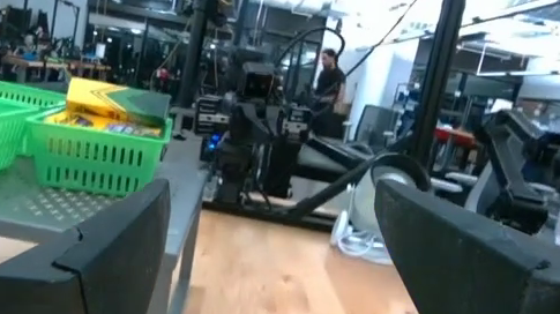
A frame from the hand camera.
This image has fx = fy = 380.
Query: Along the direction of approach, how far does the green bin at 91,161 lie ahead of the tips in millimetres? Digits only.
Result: 183
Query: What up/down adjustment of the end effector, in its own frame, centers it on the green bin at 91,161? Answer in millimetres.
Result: down 77
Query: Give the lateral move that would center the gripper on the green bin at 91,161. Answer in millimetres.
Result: left 133
